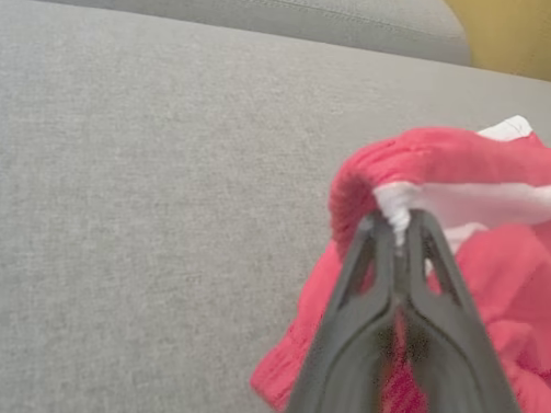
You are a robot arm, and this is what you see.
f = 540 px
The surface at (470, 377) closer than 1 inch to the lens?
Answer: Nope
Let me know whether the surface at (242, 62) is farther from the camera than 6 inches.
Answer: Yep
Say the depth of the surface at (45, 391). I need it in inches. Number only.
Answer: 7.4
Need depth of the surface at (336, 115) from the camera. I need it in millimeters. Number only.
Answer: 335
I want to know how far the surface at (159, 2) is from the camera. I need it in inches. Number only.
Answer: 21.1
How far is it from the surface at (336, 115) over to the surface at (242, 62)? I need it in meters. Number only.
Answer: 0.074
